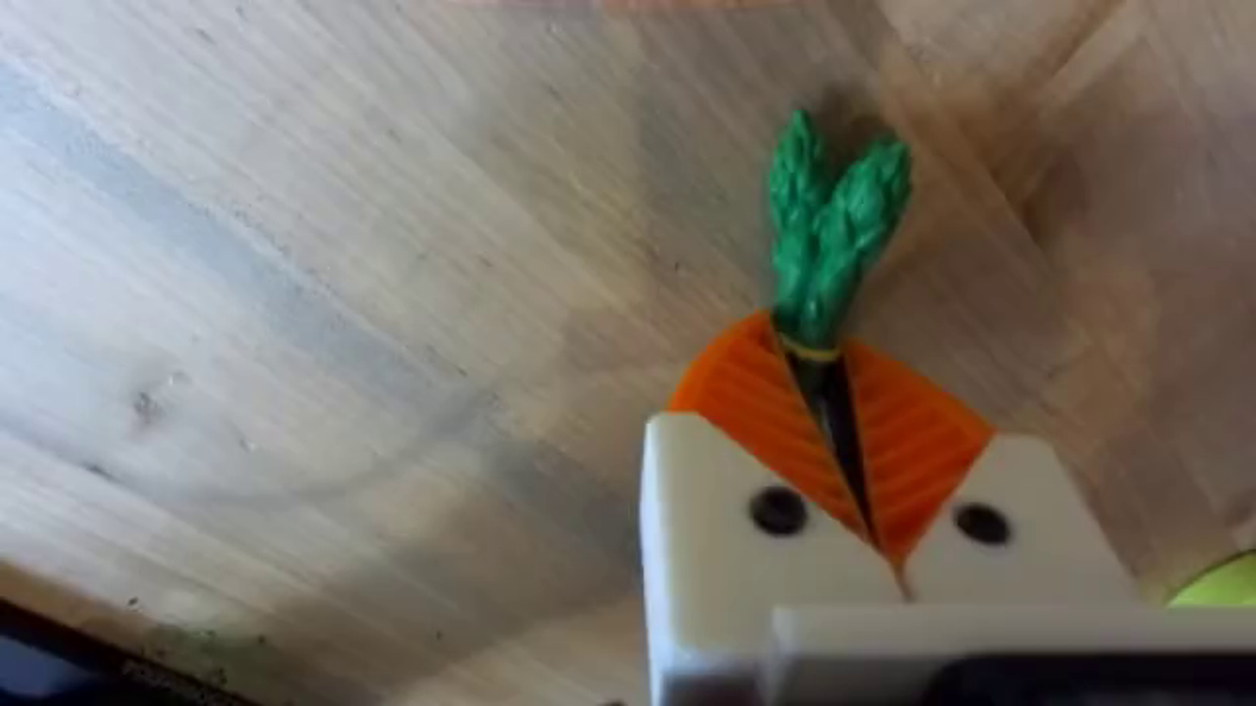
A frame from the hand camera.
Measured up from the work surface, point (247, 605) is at 0 in.
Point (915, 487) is 4 in above the work surface.
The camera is 7 in above the work surface.
